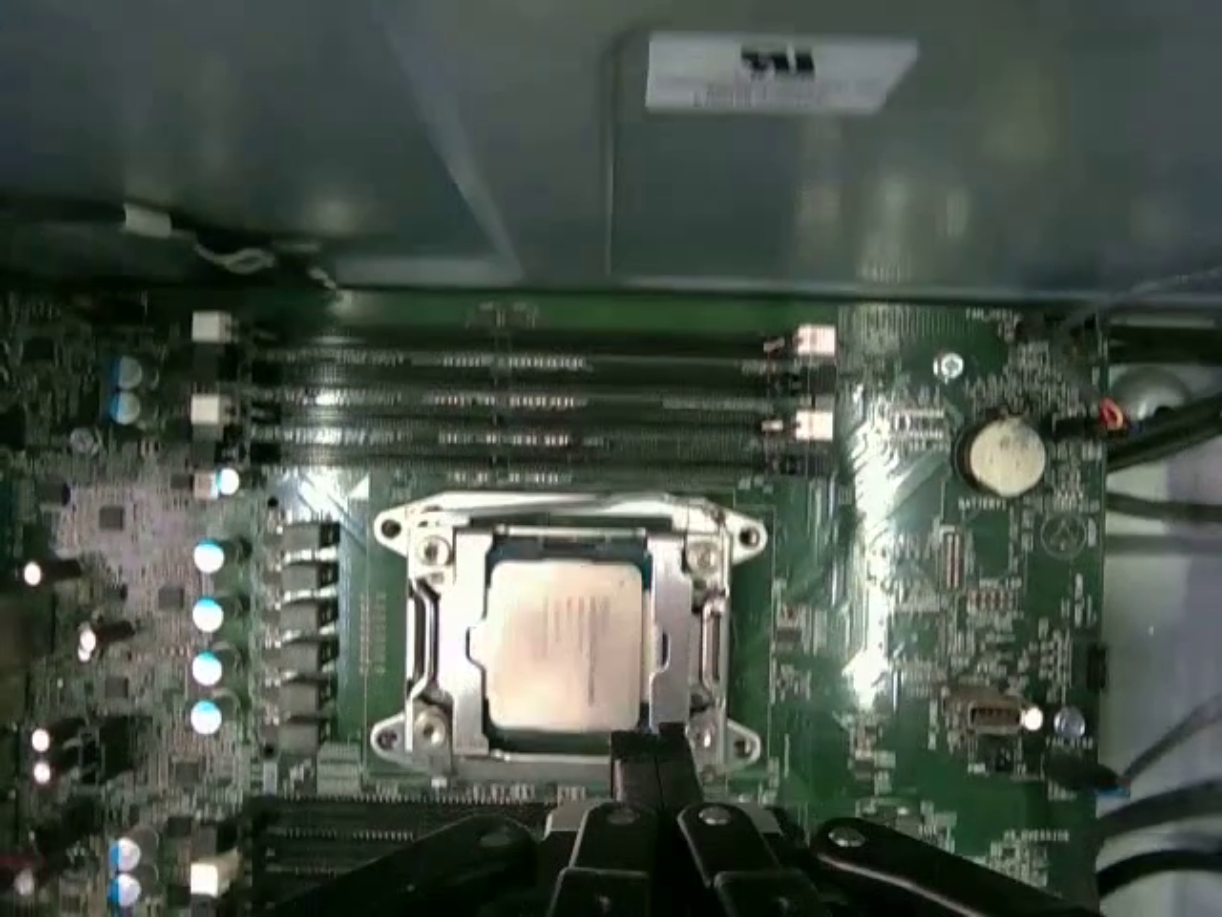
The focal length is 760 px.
<question>Find the distance between the coin battery @ [1005, 455] and the cpu cover @ [695, 621]. Round it.</question>
<answer>9cm</answer>
<question>Grasp planning: width of the coin battery? Round it.</question>
<answer>2cm</answer>
<question>Give me the range from the camera to the coin battery. Round it.</question>
<answer>19cm</answer>
